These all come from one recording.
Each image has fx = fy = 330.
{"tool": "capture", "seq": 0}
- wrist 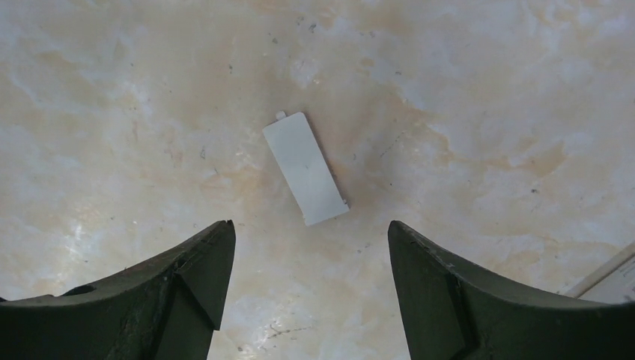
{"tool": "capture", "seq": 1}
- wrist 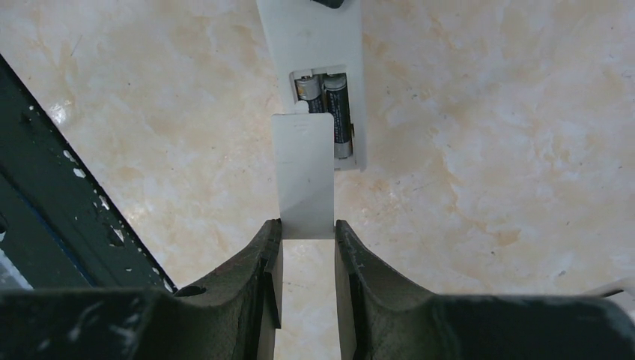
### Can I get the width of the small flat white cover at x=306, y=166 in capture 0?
0.025m

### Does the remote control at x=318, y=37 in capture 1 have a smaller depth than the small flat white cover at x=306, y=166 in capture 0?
yes

